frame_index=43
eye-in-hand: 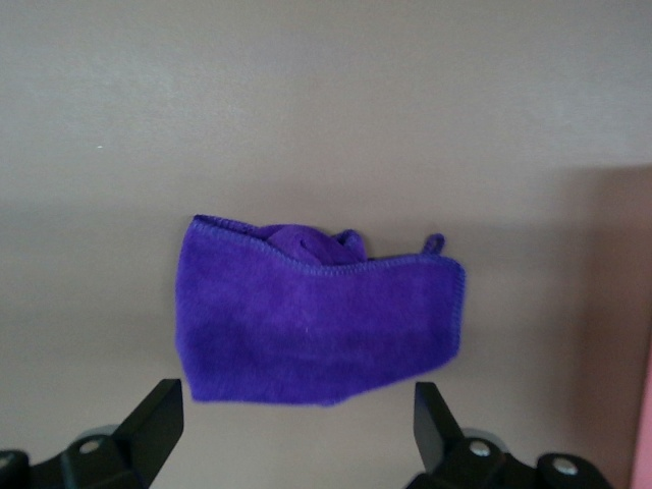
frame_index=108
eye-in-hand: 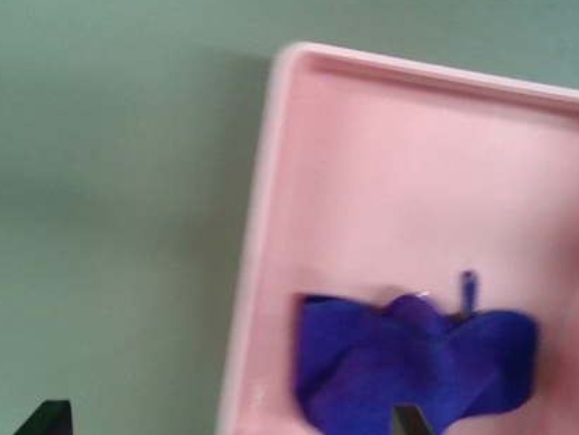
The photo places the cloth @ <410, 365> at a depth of 0.355 meters.
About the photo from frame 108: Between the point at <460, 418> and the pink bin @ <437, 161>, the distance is 0.192 meters.
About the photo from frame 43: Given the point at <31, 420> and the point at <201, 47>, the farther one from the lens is the point at <31, 420>.
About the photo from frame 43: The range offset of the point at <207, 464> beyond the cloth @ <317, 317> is 0.047 meters.
